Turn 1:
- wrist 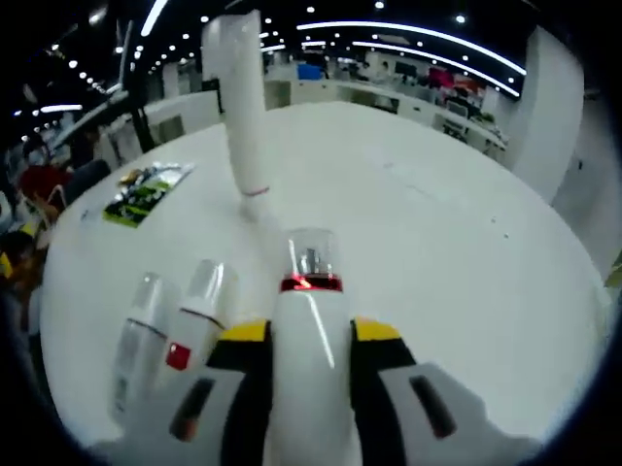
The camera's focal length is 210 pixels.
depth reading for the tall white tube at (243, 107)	121 millimeters.
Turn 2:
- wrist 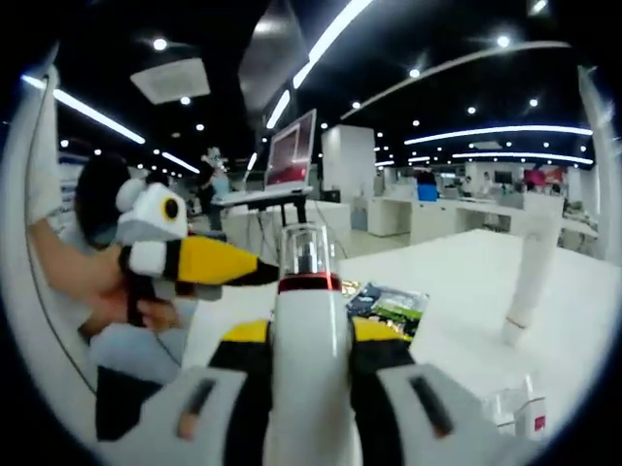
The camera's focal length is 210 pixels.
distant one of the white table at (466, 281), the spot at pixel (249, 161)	The spot at pixel (249, 161).
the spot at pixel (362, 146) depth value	4383 millimeters.
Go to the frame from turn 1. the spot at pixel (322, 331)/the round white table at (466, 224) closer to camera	The spot at pixel (322, 331).
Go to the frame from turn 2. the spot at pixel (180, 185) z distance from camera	4585 millimeters.
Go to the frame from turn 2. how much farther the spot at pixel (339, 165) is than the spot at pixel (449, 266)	3938 millimeters.
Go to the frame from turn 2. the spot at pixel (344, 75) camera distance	2466 millimeters.
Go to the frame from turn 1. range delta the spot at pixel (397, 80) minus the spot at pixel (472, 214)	3305 millimeters.
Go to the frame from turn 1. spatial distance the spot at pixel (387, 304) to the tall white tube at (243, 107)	182 millimeters.
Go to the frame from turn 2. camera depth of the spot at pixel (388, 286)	360 millimeters.
